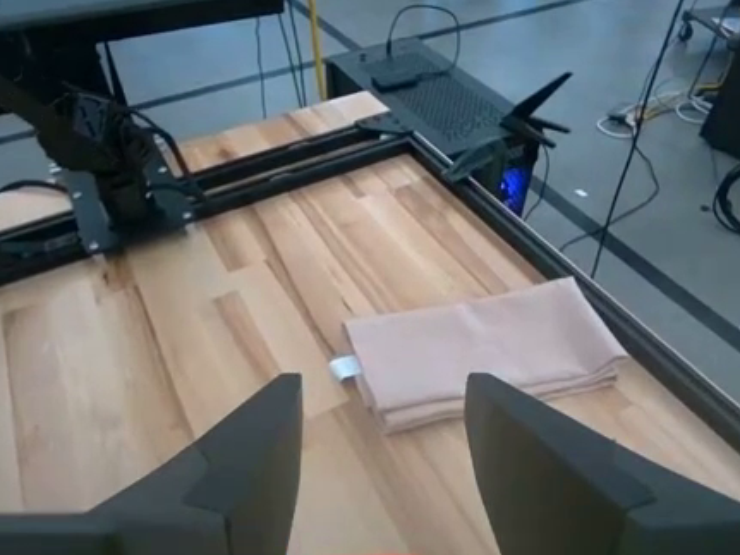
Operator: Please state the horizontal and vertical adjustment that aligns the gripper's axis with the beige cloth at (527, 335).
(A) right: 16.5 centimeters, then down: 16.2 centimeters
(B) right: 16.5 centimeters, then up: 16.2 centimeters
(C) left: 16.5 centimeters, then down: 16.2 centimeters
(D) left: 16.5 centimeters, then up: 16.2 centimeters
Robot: (A)
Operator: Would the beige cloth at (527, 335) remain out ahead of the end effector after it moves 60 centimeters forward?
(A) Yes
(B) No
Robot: (B)
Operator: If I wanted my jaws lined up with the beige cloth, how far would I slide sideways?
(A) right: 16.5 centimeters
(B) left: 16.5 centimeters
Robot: (A)
